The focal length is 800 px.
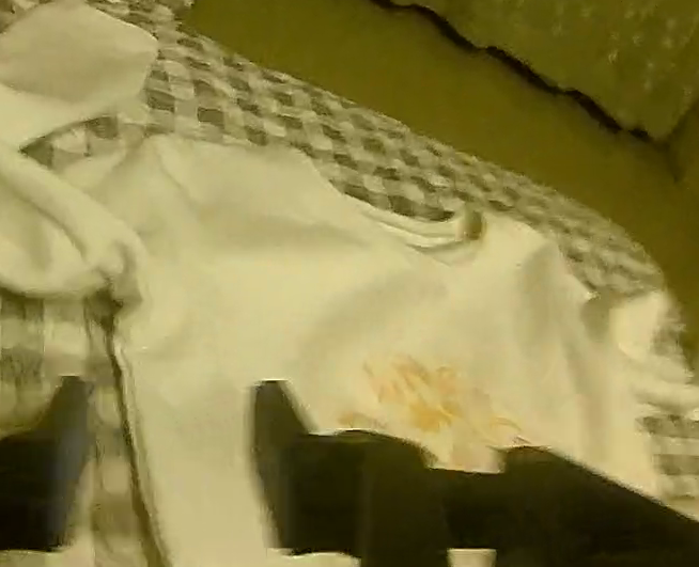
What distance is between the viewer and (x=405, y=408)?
15.45 inches

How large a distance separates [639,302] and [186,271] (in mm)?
350

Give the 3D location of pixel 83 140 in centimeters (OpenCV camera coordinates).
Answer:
(-13.5, -7.3, 38.9)

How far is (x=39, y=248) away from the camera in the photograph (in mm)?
312

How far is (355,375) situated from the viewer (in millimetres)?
389

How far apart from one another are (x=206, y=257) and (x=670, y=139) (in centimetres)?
251.9

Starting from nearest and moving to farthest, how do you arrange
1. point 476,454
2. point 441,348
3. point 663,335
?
1. point 476,454
2. point 441,348
3. point 663,335

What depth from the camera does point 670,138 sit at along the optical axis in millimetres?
2547

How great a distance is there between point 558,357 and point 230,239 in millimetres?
239

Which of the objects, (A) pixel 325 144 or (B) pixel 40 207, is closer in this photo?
(B) pixel 40 207

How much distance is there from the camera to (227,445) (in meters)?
0.312

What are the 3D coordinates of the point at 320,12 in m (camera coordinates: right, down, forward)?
(-0.056, -0.640, 1.821)

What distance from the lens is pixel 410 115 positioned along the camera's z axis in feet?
5.562

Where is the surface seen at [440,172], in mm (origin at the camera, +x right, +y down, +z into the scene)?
(71, -83, 605)

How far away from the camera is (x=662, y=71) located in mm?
2302

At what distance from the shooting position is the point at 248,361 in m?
0.348

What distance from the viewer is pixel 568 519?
0.084 meters

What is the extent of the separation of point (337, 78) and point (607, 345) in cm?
119.8

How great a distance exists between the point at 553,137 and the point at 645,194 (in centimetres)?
37.4

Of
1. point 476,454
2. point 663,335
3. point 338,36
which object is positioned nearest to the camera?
point 476,454

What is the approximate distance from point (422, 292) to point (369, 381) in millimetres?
96

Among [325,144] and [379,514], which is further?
[325,144]

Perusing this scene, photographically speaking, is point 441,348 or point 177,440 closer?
point 177,440
